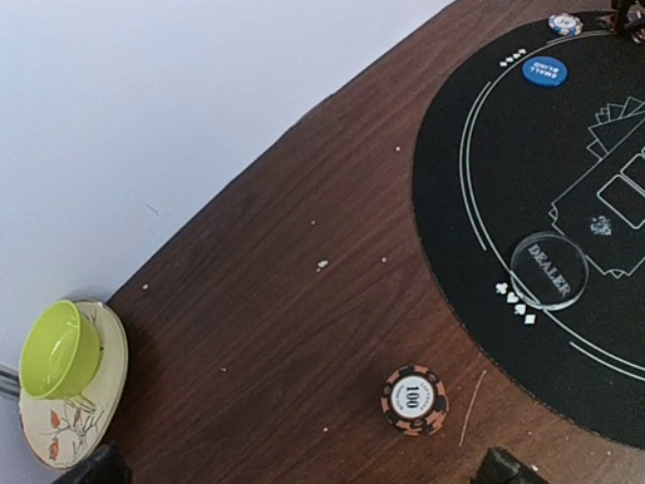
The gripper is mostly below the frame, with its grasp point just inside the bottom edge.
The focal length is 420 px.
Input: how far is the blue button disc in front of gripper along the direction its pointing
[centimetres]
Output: 34.7 centimeters
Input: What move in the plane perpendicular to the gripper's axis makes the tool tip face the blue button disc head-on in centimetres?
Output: 25.2 centimeters right and 11.7 centimeters up
